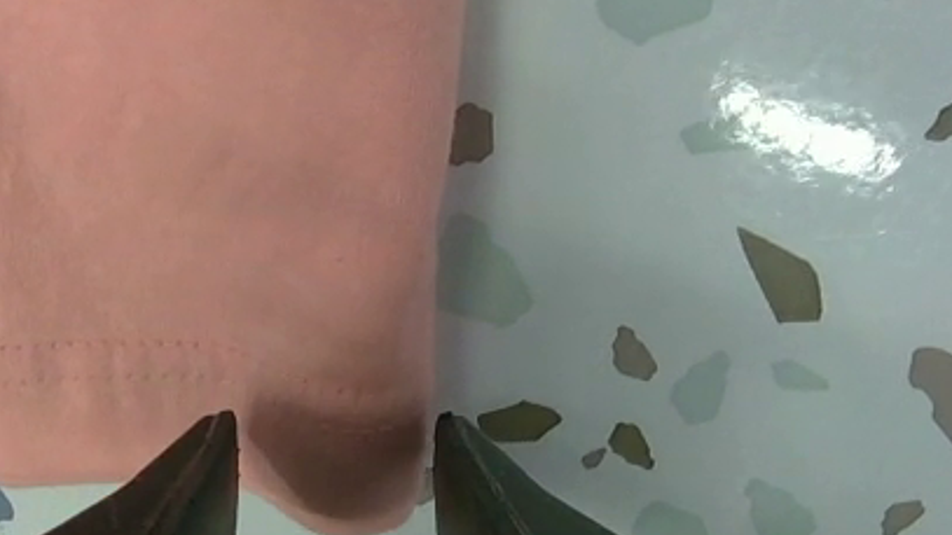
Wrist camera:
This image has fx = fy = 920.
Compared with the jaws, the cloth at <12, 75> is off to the left.
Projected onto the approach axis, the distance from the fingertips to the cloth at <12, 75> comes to 33 millimeters.
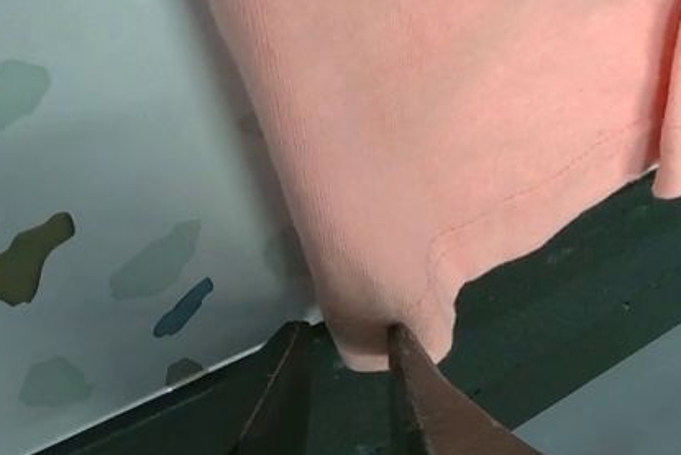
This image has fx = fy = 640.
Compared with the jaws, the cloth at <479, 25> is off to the right.
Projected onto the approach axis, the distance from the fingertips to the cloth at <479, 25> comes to 32 millimeters.
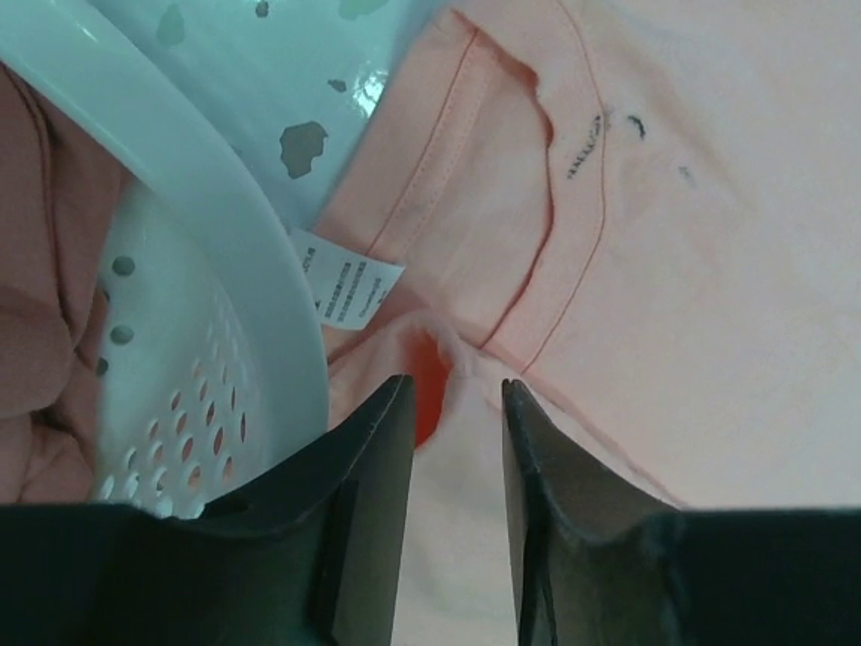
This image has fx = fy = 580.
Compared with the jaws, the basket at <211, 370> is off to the left.
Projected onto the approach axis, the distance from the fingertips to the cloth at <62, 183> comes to 23 millimeters.
